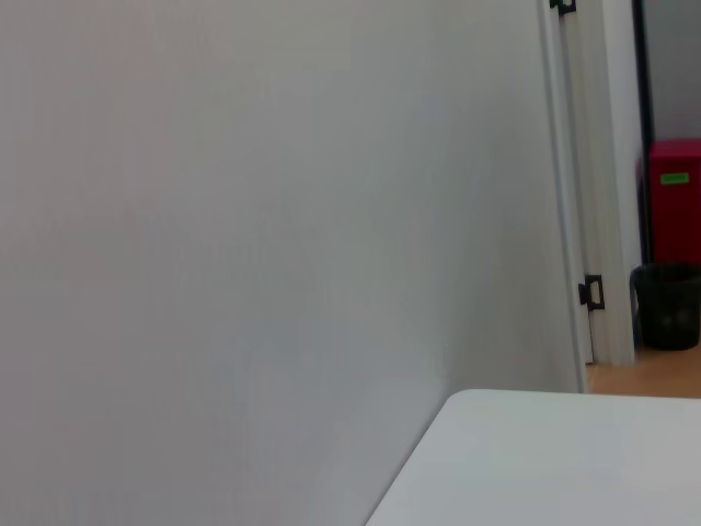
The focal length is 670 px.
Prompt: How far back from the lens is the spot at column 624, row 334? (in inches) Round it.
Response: 92 in from the camera.

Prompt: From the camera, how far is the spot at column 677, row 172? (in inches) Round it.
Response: About 102 in.

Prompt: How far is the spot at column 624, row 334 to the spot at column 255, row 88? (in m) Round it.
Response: They're about 2.16 m apart.

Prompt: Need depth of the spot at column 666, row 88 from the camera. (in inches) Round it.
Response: It's roughly 113 in from the lens.

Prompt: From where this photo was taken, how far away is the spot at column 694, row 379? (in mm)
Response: Close to 2189 mm.

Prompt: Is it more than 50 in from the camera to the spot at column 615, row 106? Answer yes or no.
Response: Yes

